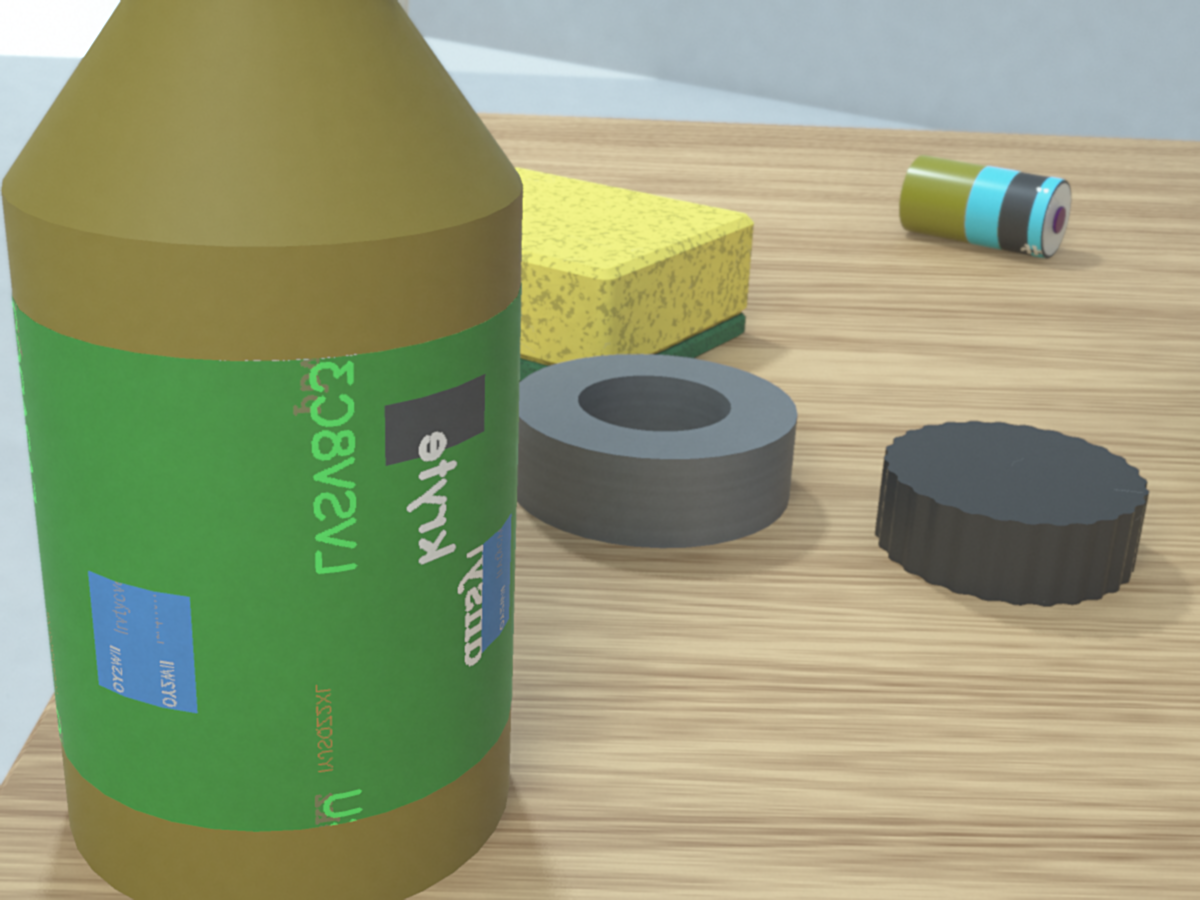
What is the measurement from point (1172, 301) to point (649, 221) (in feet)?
0.575

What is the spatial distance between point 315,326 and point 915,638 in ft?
0.477

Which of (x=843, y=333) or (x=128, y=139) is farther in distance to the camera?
(x=843, y=333)

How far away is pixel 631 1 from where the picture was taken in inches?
184.95

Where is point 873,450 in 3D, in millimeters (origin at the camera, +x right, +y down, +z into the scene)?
(62, 0, 357)

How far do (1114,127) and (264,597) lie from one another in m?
4.004

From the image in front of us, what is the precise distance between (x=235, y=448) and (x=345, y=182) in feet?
0.105

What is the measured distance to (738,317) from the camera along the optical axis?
1.392ft

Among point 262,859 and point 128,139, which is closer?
point 128,139

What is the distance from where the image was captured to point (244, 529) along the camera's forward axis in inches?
7.07

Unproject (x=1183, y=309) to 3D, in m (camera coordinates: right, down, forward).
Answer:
(0.174, -0.042, 0.468)

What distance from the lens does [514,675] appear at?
26.1 centimetres

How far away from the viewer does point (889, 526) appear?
30.8 cm

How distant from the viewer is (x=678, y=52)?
15.228 feet

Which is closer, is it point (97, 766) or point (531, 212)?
point (97, 766)

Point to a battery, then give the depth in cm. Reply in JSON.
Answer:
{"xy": [985, 206], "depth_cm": 50.8}

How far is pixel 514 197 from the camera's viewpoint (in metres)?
0.191

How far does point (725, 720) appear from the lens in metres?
0.251

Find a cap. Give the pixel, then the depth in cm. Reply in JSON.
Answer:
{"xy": [1010, 512], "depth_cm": 28.9}
